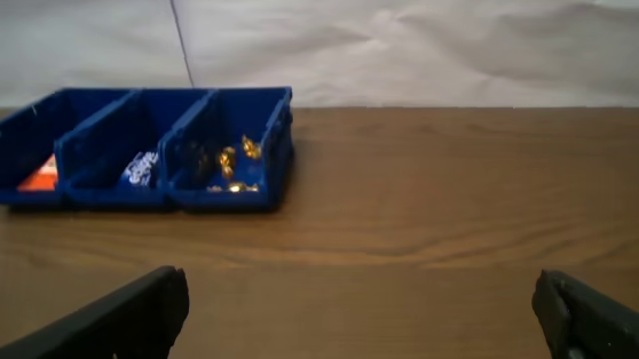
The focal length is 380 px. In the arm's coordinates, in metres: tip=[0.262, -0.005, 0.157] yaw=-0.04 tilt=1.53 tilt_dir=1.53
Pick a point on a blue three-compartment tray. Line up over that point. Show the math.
Blue three-compartment tray: pixel (89, 126)
Going straight down, the gripper lands: below the picture
Gap right in the picture ≈ -0.284 m
Gap up in the picture ≈ 0.265 m
Picture right, in the arm's axes = (cos(yaw), sin(yaw)) = (cos(-0.04), sin(-0.04)) = (0.999, -0.040)
Picture up, in the arm's axes = (-sin(yaw), cos(yaw)) = (0.040, 0.999)
Move = gap right × picture right + gap up × picture up = -0.284 × (0.999, -0.040) + 0.265 × (0.040, 0.999) = (-0.273, 0.276) m
New position = tip + move = (0.262, -0.005) + (-0.273, 0.276) = (-0.011, 0.271) m
Distance to move = √((-0.273)² + 0.276²) = 0.388 m
Lined up before the move (within 0.02 m)? 0.388 ≥ 0.02, so no
